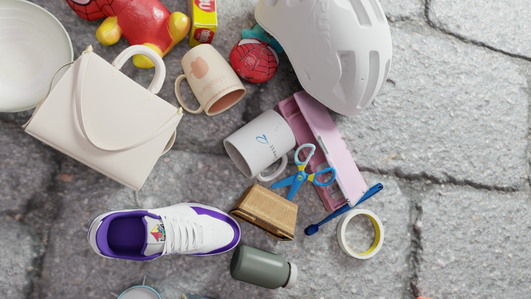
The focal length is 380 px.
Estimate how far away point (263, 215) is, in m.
0.642
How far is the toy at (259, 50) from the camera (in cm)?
70.6
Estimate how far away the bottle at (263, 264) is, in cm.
65.6
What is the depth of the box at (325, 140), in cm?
70.9
